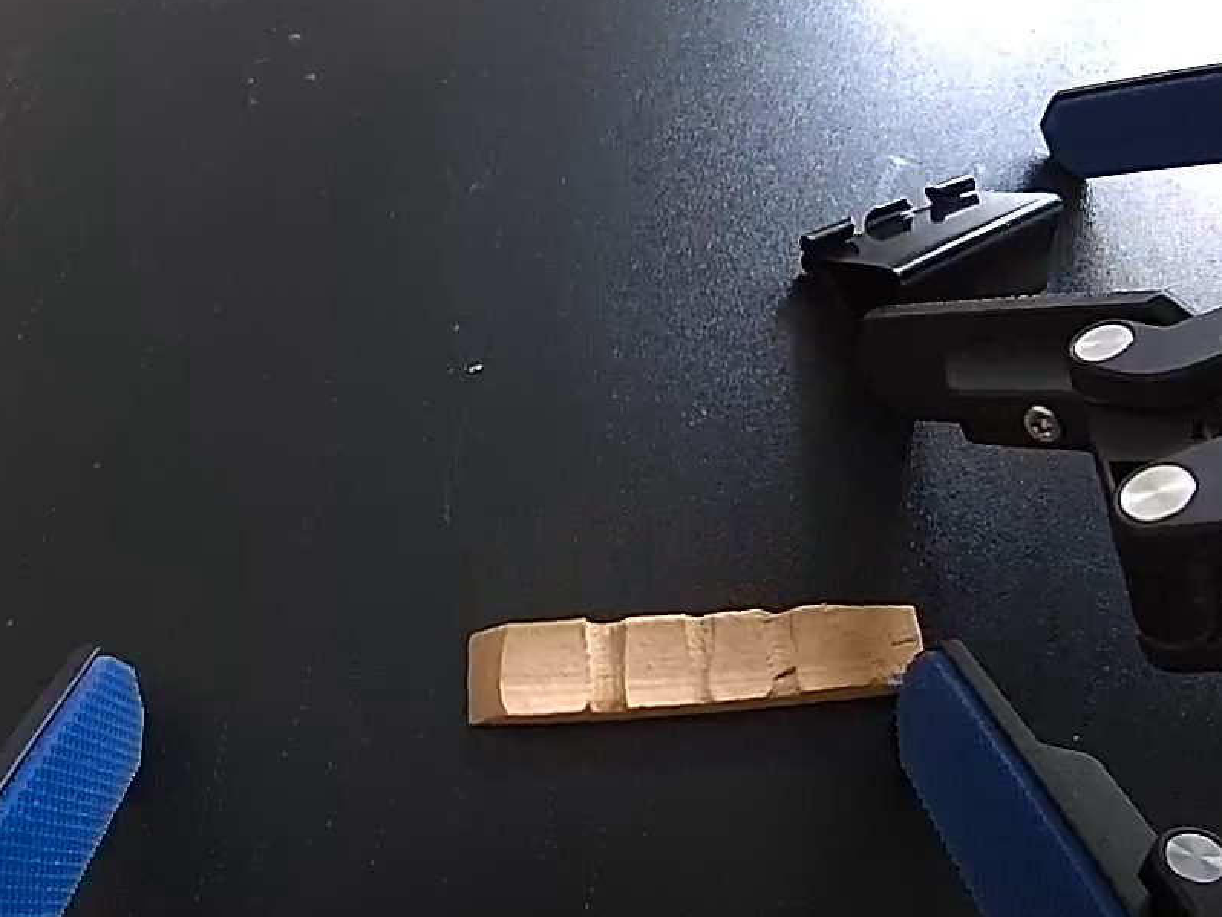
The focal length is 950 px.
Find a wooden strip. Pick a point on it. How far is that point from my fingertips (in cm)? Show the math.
Where the fingertips would meet: at (521, 649), depth ≈ 13.1 cm
Wooden strip: at (564, 668), depth ≈ 11.3 cm
Forward = object depth - fingertip depth = 11.3 - 13.1 = -1.8 cm
Right of the fingertips ≈ 0.5 cm
Down from the fingertips ≈ -0.2 cm
Straight-line distance = √(forward² + right² + down²) = √((-1.8)² + 0.5² + (-0.2)²) = 1.9 cm
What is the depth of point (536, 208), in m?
0.160
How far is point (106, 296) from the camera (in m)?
0.152
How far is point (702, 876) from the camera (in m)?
0.102
